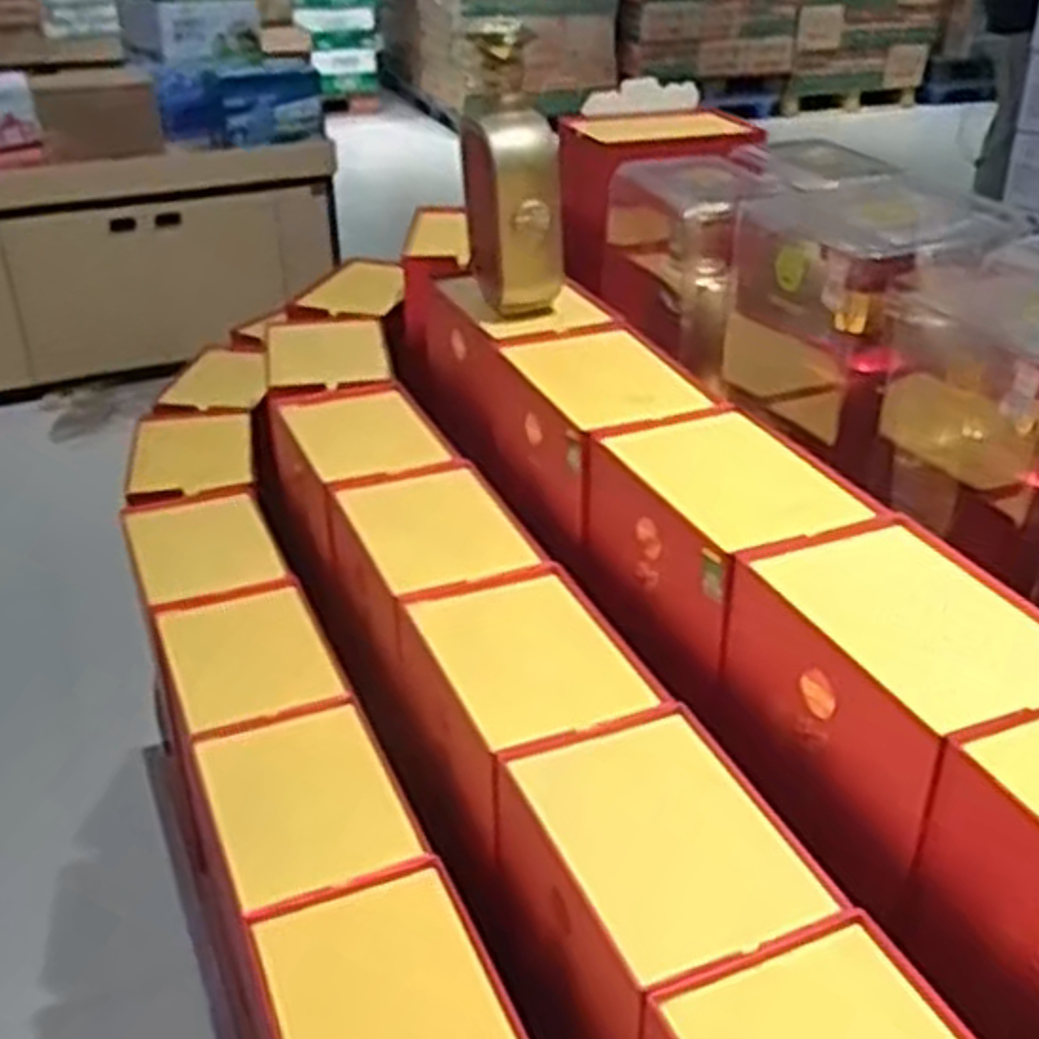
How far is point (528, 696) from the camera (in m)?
0.76
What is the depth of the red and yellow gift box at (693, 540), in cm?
80.4
